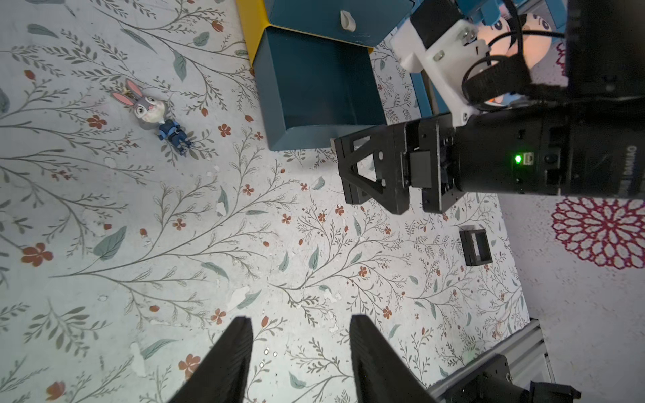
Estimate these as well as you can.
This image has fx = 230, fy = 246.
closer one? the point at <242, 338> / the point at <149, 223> The point at <242, 338>.
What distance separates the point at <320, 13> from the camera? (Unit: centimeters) Roughly 27.5 centimetres.
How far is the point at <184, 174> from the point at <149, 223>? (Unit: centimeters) Roughly 6.0 centimetres.
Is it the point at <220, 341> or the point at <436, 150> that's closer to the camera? The point at <220, 341>.
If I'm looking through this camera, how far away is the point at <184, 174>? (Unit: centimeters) Roughly 25.8 centimetres.
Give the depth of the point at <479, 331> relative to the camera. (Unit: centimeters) Roughly 46.3 centimetres.
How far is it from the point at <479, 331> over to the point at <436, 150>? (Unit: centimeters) Roughly 49.7 centimetres.
